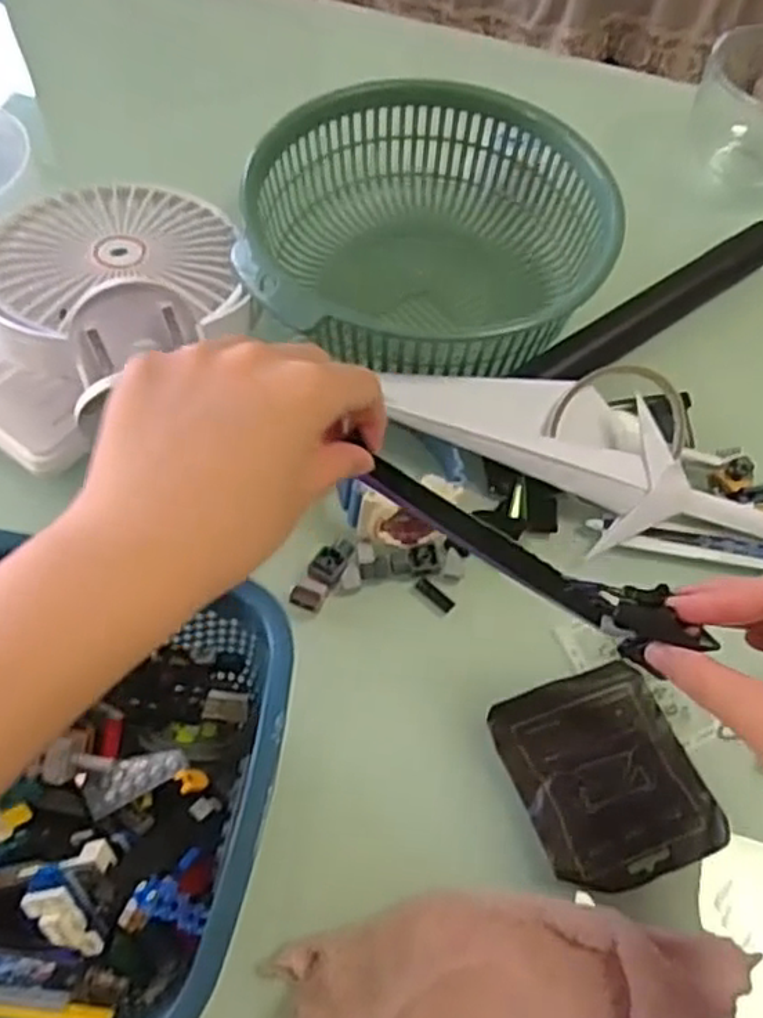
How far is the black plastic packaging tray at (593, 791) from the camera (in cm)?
40.7
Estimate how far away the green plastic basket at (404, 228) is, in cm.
55.5
